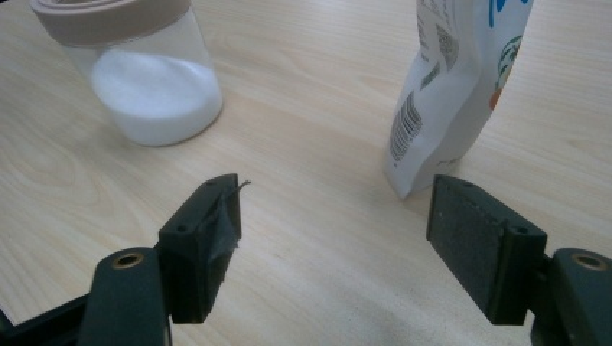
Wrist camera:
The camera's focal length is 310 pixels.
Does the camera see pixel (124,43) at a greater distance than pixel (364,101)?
no
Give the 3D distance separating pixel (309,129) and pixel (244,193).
2.6 inches
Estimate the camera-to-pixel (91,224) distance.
7.2 inches
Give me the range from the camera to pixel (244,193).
7.4 inches
